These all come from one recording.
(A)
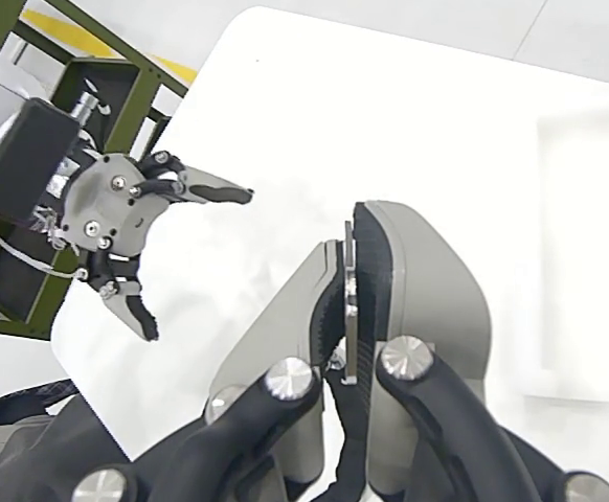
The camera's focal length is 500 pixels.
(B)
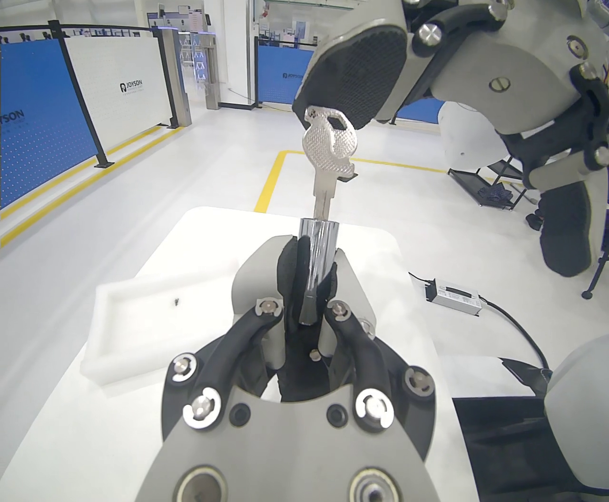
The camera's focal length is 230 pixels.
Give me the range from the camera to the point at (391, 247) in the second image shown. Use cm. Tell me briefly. About 60.2 cm.
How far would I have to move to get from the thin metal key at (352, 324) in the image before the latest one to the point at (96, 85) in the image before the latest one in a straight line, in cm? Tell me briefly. Around 133.5 cm.
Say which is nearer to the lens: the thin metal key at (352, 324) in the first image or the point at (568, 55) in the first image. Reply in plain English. Looks like the thin metal key at (352, 324) in the first image.
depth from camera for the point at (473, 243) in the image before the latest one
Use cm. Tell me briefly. Close to 46.1 cm.
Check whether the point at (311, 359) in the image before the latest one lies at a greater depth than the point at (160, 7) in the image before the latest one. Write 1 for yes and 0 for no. 0
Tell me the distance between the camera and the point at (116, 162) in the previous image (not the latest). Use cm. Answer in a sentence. I'd say 39.5 cm.
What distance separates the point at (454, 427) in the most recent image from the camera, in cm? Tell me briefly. Depth: 30.9 cm.
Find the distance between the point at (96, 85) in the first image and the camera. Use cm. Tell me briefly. About 126.6 cm from the camera.
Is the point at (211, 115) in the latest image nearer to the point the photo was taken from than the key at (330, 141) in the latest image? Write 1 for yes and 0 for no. 0
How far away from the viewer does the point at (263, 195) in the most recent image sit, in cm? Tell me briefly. Depth: 202.0 cm.
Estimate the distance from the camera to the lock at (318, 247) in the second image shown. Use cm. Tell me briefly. 10.4 cm or so.
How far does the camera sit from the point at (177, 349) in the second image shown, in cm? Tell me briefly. Estimated at 33.9 cm.
